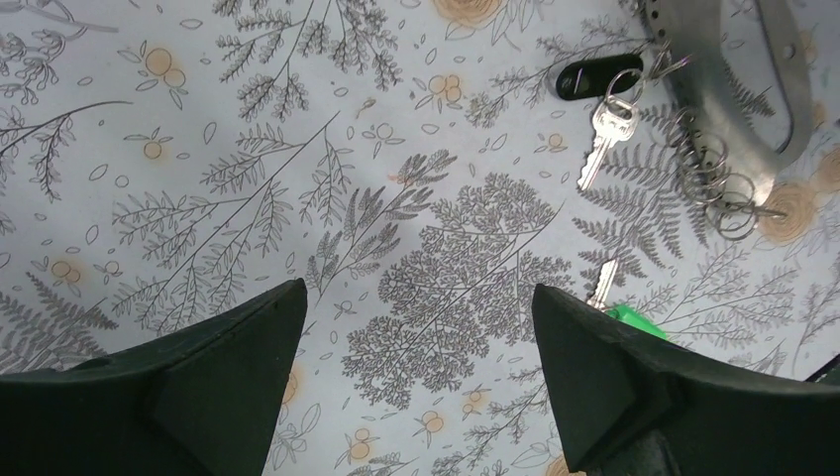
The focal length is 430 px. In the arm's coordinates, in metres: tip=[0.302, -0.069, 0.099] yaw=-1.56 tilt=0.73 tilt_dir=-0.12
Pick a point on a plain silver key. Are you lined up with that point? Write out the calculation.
Plain silver key: at (613, 124)
Where the gripper would land if lowered straight down: (399, 252)
Error right in the image ≈ 0.121 m
Error up in the image ≈ 0.071 m
Image right, in the arm's axes = (cos(yaw), sin(yaw)) = (cos(-1.56), sin(-1.56)) = (0.011, -1.000)
Image up, in the arm's axes = (-sin(yaw), cos(yaw)) = (1.000, 0.011)
Move = error right × image right + error up × image up = 0.121 × (0.011, -1.000) + 0.071 × (1.000, 0.011) = (0.072, -0.120) m
Target = tip + move = (0.302, -0.069) + (0.072, -0.120) = (0.374, -0.189) m
Length of the move = √(0.072² + (-0.120)²) = 0.140 m
Lined up (within 0.02 m)? 0.140 ≥ 0.02, so no
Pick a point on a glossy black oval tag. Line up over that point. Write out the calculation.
Glossy black oval tag: at (587, 74)
Where the gripper would land if lowered straight down: (399, 252)
Error right in the image ≈ 0.098 m
Error up in the image ≈ 0.094 m
Image right, in the arm's axes = (cos(yaw), sin(yaw)) = (cos(-1.56), sin(-1.56)) = (0.011, -1.000)
Image up, in the arm's axes = (-sin(yaw), cos(yaw)) = (1.000, 0.011)
Move = error right × image right + error up × image up = 0.098 × (0.011, -1.000) + 0.094 × (1.000, 0.011) = (0.095, -0.097) m
Target = tip + move = (0.302, -0.069) + (0.095, -0.097) = (0.397, -0.166) m
Length of the move = √(0.095² + (-0.097)²) = 0.136 m
Lined up before moving (within 0.02 m)? 0.136 ≥ 0.02, so no
